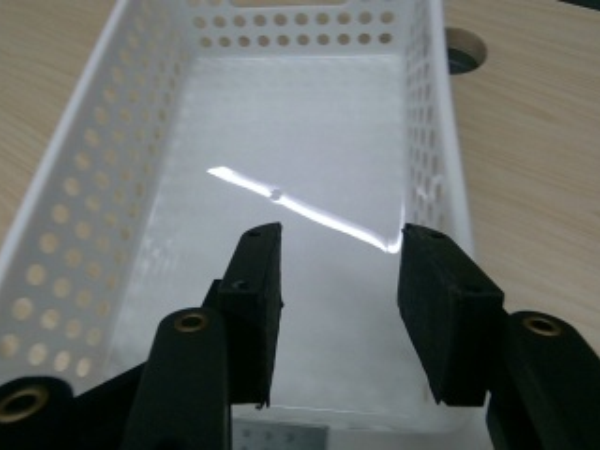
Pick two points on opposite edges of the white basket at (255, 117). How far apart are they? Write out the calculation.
Actual size ≈ 17.0 cm
Opposite edges: (23, 206), (468, 217)
Size in the image = √((468 - 23)² + (217 - 206)²) = 445 px
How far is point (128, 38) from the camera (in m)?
0.226
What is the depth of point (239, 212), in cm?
23.8
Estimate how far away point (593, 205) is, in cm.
21.9
